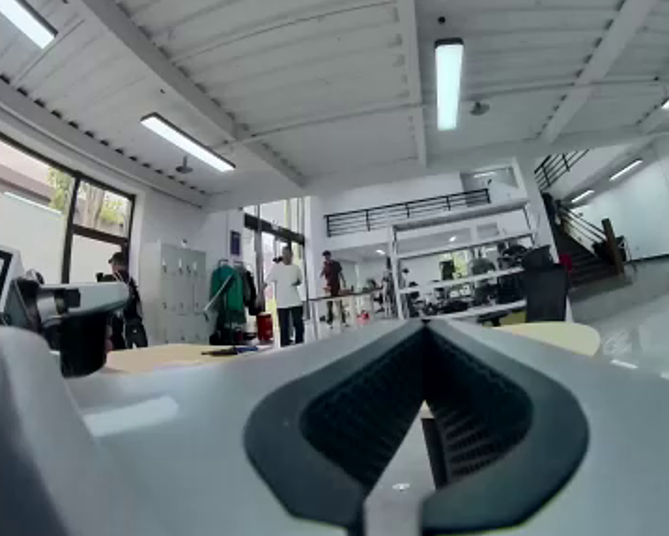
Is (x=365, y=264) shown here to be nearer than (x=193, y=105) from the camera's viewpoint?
No

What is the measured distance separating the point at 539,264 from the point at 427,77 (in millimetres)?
1888

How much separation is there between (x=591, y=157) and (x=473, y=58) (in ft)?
11.150

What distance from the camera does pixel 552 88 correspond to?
6.145ft

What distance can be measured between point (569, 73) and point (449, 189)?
9.541 feet

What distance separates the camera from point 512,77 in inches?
74.40

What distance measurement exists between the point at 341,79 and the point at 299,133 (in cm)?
101.4

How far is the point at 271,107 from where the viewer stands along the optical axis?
2.540 meters

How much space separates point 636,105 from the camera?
1879mm

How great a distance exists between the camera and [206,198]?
483.0 centimetres

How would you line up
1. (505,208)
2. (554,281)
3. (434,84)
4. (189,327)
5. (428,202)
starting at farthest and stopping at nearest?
(428,202) → (189,327) → (505,208) → (434,84) → (554,281)

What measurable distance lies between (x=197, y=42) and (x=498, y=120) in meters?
3.225

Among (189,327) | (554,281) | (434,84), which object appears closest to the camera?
(554,281)

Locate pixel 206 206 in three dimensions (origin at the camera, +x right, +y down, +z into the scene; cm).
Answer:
(-217.4, -92.2, 479.4)

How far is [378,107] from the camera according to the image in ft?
8.248

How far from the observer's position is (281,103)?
8.141 feet

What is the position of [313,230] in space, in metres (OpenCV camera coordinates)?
(-0.390, -0.646, 5.151)

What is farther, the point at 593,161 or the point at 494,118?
the point at 593,161

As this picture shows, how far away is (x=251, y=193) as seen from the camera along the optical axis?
4.502 m

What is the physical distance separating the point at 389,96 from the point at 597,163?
3801 mm

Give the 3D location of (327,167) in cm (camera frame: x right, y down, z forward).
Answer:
(-14.2, -142.0, 396.5)

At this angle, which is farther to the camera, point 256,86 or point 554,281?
point 256,86

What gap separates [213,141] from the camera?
3.128 metres
